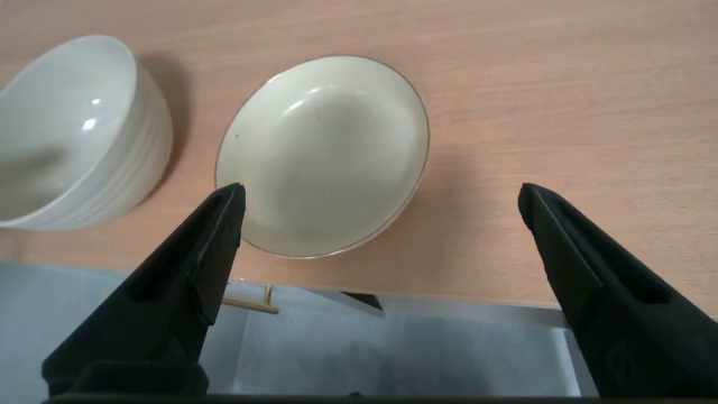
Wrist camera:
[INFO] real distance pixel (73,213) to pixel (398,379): 0.851 meters
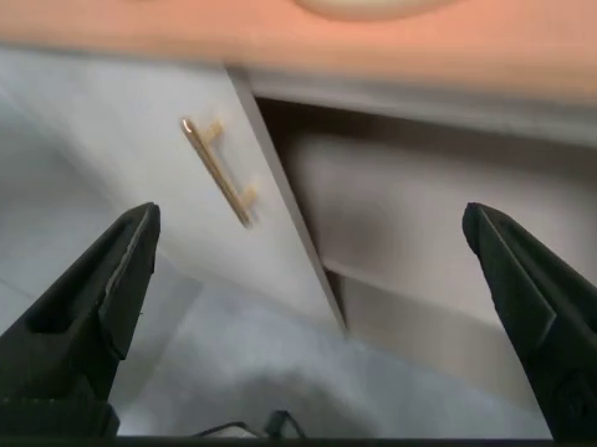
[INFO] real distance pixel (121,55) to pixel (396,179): 0.430 meters
